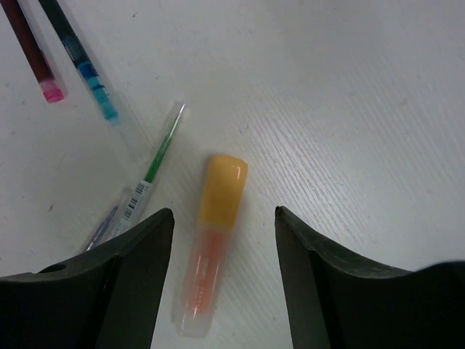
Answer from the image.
Prompt: Starting above the blue pen located at (55, 14), does the gripper need to move left in the image to reach the green pen located at (136, 205)?
Response: no

Prompt: If the gripper visits the blue pen located at (55, 14) and then comes home, is the homeward part of the trip rightward as seen from the wrist camera?
Response: yes

Prompt: Suppose the photo fades out column by column, beginning on the left. Is the green pen located at (136, 205) gone before the middle of the picture?
Response: yes

